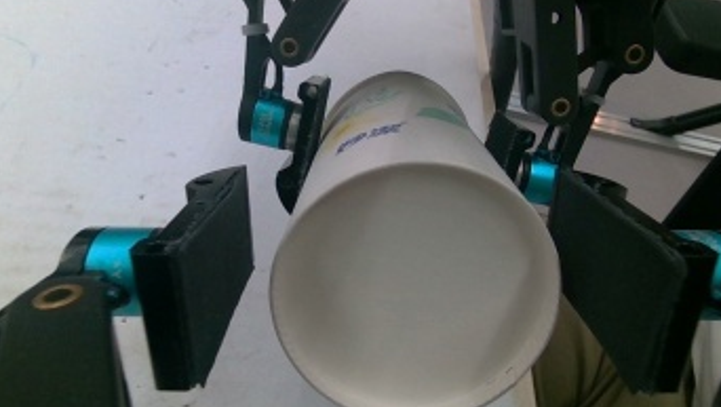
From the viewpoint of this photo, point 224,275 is 9.1 cm away.
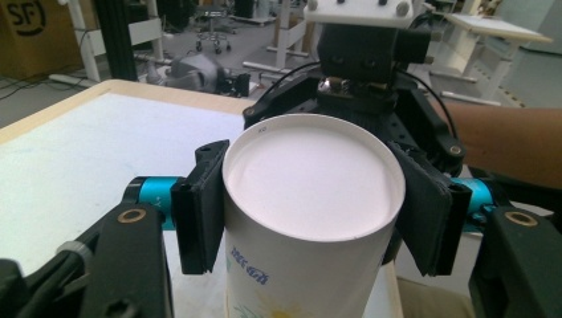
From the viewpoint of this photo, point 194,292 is 24.6 cm away.
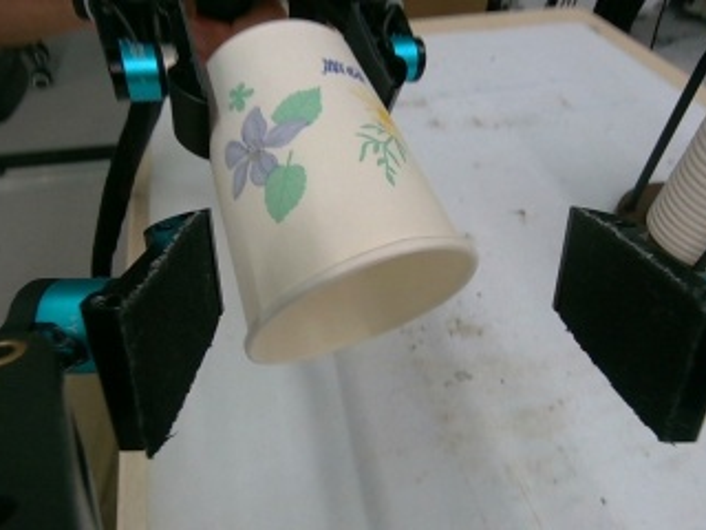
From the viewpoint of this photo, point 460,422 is 23.9 cm away.
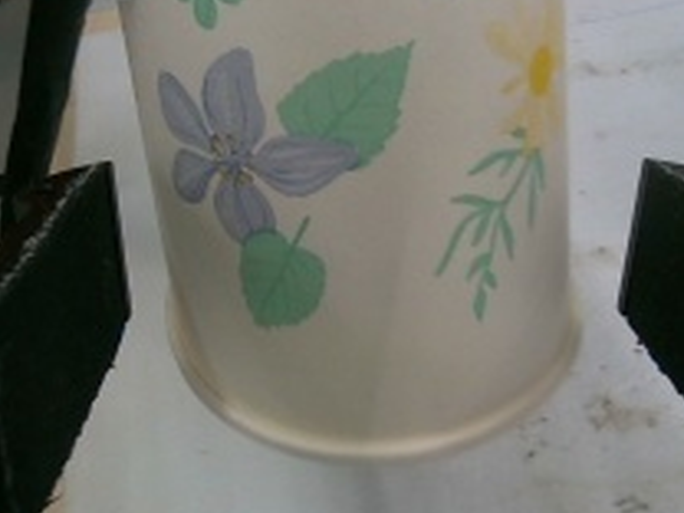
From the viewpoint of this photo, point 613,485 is 21.3 cm away.
